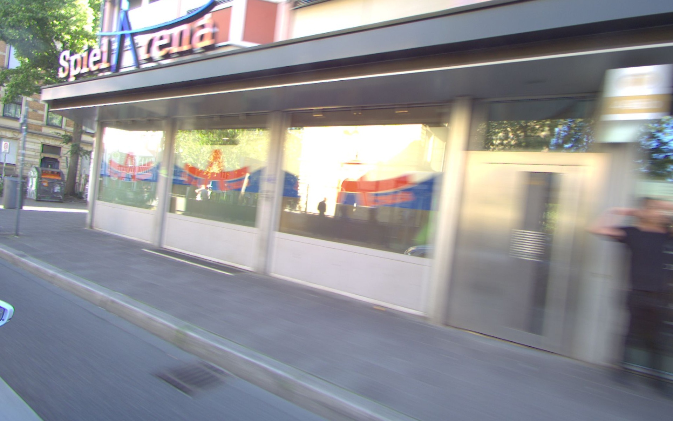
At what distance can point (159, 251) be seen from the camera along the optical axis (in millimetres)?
7719

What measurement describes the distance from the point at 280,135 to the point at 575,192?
4.59 metres

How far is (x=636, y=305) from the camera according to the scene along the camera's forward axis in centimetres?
336

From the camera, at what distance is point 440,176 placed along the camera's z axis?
4862 millimetres

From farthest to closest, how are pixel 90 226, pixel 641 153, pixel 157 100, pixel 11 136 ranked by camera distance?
1. pixel 11 136
2. pixel 90 226
3. pixel 157 100
4. pixel 641 153

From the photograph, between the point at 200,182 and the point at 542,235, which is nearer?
the point at 542,235

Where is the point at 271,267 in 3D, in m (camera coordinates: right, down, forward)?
(-1.23, 0.84, 6.36)

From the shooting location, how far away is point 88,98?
8.07 meters

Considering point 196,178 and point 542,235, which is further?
point 196,178

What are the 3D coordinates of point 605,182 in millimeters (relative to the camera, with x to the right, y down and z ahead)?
(3001, -407, 3879)

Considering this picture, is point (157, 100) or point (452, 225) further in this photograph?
point (157, 100)

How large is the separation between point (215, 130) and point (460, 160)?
634cm

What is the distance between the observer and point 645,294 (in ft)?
10.9

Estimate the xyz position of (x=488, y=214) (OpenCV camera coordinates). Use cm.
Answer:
(194, -7, 446)

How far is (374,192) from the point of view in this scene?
17.8 ft

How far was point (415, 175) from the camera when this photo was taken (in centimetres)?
508

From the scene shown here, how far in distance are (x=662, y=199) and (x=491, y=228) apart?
1626mm

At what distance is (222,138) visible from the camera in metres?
9.59

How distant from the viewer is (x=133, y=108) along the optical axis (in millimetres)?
7540

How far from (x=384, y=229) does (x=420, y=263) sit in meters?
0.73

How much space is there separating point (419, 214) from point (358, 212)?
101 centimetres

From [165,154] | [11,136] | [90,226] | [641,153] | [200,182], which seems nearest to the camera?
[641,153]

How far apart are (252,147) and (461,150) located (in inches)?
157
